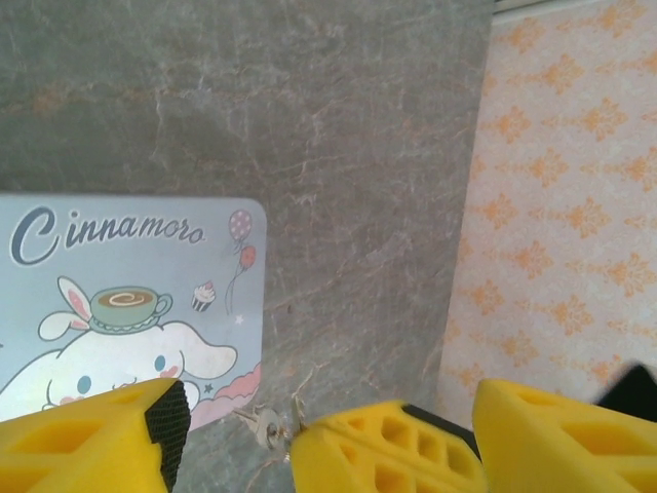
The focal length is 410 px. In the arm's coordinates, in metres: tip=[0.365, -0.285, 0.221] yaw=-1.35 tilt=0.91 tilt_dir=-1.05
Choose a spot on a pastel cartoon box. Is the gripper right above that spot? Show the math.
Pastel cartoon box: pixel (126, 290)
Going straight down, the gripper lands at: (100, 289)
Offset right in the picture: about 0.011 m
Offset up in the picture: about -0.003 m
Picture right, in the arm's axes = (cos(yaw), sin(yaw)) = (cos(-1.35), sin(-1.35)) = (0.219, -0.976)
Picture up, in the arm's axes = (-sin(yaw), cos(yaw)) = (0.976, 0.219)
Move = offset right * picture right + offset up * picture up = 0.011 * (0.219, -0.976) + (-0.003) * (0.976, 0.219) = (-0.001, -0.011) m
New position = tip + move = (0.365, -0.285) + (-0.001, -0.011) = (0.364, -0.296) m
Length of the move = sqrt((-0.001)^2 + (-0.011)^2) = 0.011 m
Lined up (within 0.02 m)? 0.011 < 0.02, so yes
